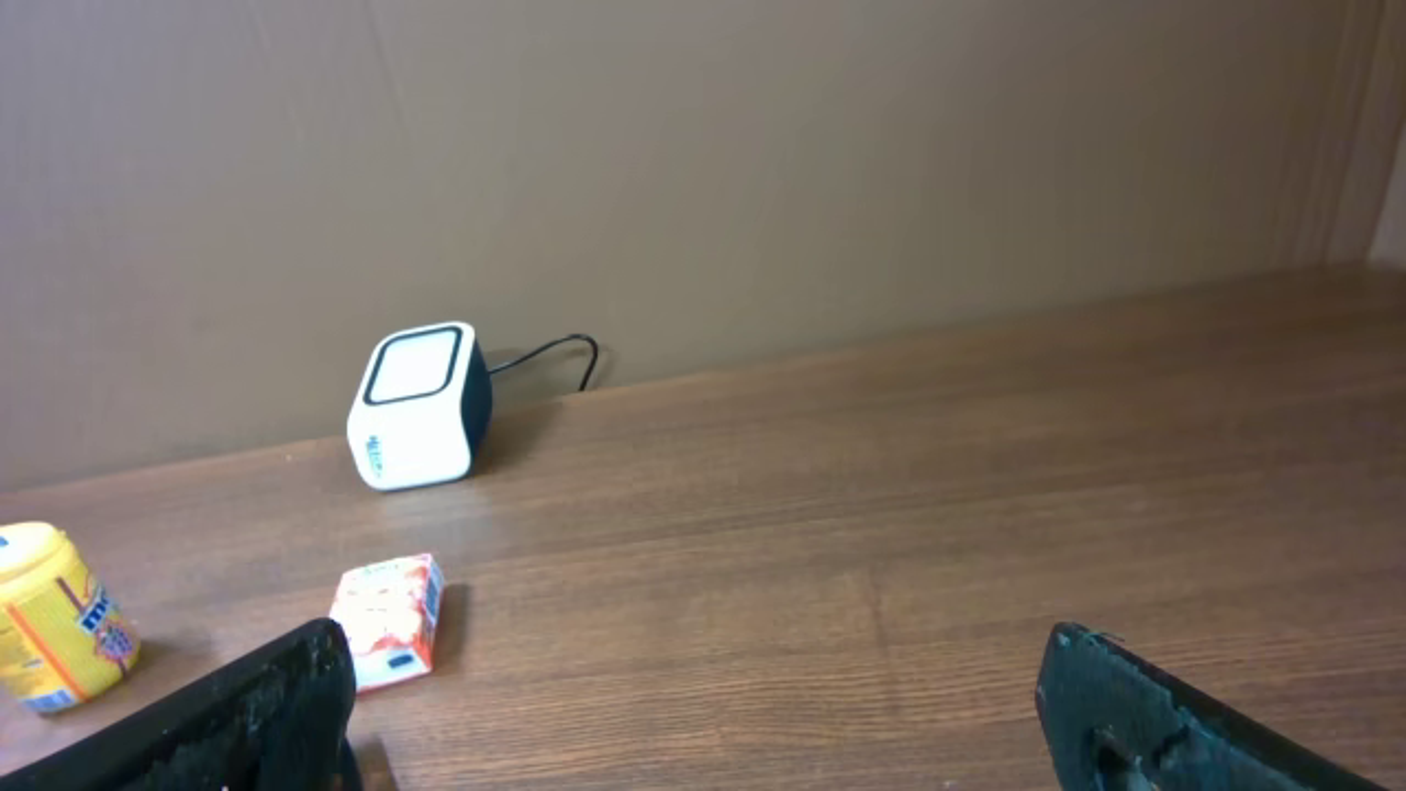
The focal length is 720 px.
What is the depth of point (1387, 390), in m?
0.421
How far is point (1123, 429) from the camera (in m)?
0.436
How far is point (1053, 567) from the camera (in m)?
0.346
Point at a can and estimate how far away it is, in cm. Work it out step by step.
Position in the image: (71, 644)
Endpoints: (70, 541), (70, 706)
Apparent size = 706 - 541 = 165 px
True size ≈ 8.9 cm
Distance = focal length × true size / apparent size = 720 × 8.9 / 165 = 38.8 cm
